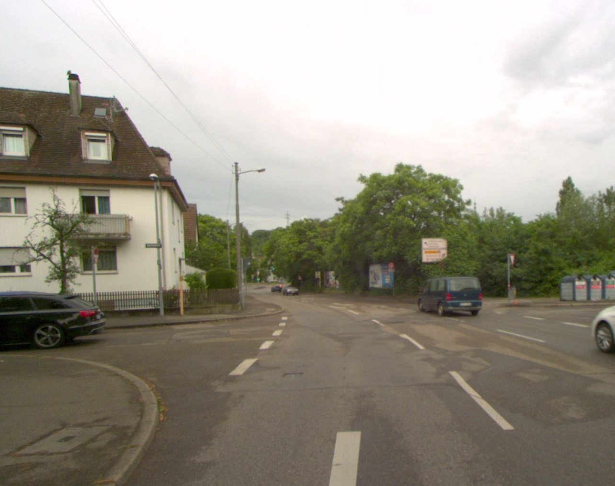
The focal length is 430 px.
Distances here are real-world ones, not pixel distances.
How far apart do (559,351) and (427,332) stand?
495 cm

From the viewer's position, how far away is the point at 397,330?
581 inches

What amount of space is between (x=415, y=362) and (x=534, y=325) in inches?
357

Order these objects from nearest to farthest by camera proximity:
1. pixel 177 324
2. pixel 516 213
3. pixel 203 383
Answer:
pixel 203 383
pixel 177 324
pixel 516 213

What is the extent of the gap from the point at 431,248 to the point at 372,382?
26.9m

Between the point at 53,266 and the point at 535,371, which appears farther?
the point at 53,266

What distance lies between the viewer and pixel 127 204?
79.7 feet

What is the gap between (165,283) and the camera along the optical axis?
24252 millimetres

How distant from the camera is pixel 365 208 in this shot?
35349mm

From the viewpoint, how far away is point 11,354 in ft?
41.1

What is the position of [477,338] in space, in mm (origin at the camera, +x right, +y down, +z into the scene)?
(5087, 2793, 11945)

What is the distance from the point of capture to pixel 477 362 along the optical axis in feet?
27.7

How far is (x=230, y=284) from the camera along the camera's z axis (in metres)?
31.3

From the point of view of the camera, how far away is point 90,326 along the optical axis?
12.8 meters

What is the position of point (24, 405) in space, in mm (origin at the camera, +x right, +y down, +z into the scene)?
(-3790, 2254, 6432)

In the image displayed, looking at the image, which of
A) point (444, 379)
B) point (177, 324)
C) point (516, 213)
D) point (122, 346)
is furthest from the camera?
point (516, 213)

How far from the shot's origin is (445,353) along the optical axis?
31.7 ft

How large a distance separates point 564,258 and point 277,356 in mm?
32526

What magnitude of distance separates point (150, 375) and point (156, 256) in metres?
16.3

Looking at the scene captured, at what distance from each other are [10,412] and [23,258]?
65.2 feet

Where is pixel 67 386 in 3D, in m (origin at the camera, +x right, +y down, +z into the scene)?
(-3.75, 2.35, 7.46)

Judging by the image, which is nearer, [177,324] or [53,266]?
[177,324]

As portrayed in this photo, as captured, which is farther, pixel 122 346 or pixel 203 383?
pixel 122 346
